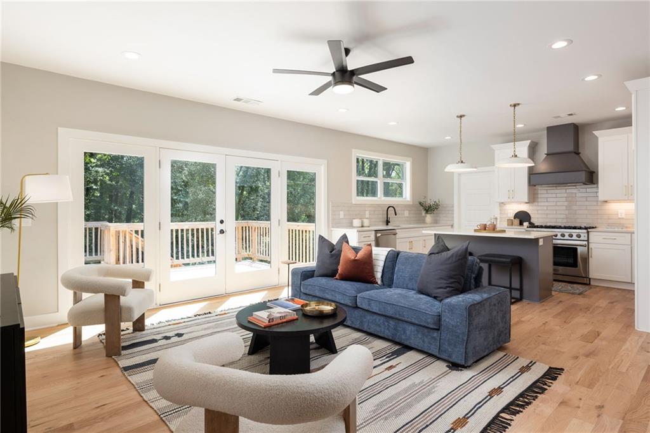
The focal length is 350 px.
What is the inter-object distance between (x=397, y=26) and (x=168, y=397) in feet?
9.59

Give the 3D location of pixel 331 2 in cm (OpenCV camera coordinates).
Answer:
(4, -151, 250)

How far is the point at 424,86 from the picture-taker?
4.24 metres

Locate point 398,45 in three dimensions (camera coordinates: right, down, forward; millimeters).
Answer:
(663, -1534, 3174)

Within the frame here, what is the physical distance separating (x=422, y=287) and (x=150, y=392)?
226cm

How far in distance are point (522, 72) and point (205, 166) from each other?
403cm

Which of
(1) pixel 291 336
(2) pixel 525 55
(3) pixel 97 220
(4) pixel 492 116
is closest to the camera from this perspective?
(1) pixel 291 336

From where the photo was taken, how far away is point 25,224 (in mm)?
3609

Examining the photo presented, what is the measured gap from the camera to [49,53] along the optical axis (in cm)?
331

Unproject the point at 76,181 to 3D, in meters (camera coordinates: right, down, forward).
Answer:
(-2.74, -0.38, 3.91)

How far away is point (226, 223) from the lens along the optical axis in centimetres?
507

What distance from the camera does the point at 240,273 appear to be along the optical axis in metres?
5.23

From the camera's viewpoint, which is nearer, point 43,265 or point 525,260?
point 43,265

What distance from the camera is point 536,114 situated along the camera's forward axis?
548 centimetres

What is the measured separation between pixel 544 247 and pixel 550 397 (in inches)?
119

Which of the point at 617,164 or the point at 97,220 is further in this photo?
the point at 617,164

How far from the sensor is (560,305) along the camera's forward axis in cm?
449

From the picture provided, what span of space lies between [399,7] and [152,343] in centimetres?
348

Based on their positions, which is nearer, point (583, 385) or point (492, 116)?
point (583, 385)

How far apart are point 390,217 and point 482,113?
9.51ft

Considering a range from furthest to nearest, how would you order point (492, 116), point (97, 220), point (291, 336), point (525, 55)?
point (492, 116), point (97, 220), point (525, 55), point (291, 336)

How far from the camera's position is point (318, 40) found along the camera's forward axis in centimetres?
307

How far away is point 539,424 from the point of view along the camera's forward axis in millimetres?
2014
